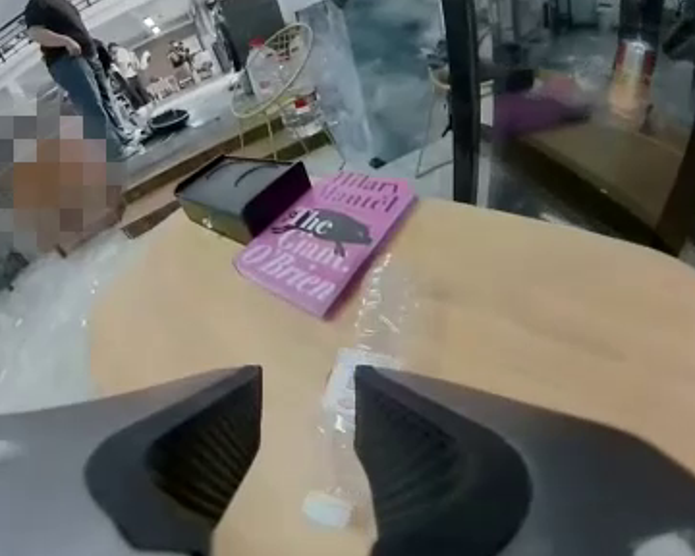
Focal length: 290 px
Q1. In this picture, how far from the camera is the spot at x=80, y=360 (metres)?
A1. Approximately 0.949 metres

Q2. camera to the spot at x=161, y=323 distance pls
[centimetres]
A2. Approximately 38.1 centimetres

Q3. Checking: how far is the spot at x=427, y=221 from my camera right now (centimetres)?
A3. Approximately 40.5 centimetres

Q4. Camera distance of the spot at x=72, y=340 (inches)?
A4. Approximately 40.6 inches

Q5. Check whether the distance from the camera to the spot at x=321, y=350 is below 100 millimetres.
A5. No

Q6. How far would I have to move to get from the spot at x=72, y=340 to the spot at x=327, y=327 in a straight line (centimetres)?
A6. Approximately 144.8 centimetres

